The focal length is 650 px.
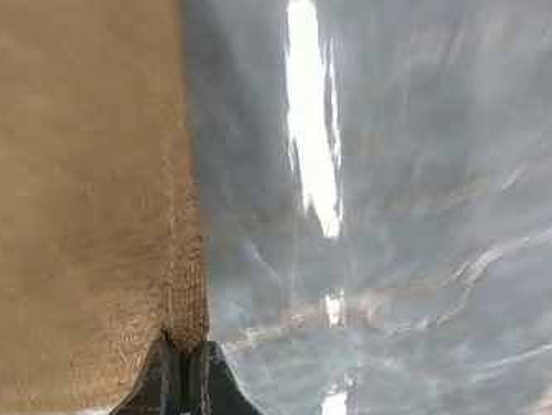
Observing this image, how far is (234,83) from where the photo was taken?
0.17 m

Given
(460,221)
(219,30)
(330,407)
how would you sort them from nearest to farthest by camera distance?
(219,30)
(460,221)
(330,407)

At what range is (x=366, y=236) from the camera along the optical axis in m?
0.19

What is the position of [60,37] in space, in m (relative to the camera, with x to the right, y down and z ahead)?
(-0.054, -0.042, 0.158)

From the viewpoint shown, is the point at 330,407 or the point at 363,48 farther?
the point at 330,407

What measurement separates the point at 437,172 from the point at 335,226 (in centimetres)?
3.1

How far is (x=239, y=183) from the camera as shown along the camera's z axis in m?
0.18

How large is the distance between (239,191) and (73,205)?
1.82 inches

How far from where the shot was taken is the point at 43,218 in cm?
17.4

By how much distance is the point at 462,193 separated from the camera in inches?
7.34

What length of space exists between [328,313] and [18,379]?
0.325ft

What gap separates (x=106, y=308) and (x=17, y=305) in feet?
0.09

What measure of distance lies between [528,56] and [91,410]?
162 millimetres

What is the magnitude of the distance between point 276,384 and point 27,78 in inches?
4.69

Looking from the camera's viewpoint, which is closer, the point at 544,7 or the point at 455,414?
the point at 544,7

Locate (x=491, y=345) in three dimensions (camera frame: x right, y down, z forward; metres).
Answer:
(0.066, 0.043, 0.205)

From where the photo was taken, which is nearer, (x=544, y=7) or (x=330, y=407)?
(x=544, y=7)

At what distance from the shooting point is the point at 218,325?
0.644 ft

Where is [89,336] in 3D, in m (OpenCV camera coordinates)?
(-0.056, 0.039, 0.186)

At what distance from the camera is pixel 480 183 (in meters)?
0.19

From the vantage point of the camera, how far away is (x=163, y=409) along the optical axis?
0.10 meters

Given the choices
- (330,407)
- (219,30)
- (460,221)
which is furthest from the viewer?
(330,407)

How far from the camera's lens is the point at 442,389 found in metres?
0.21
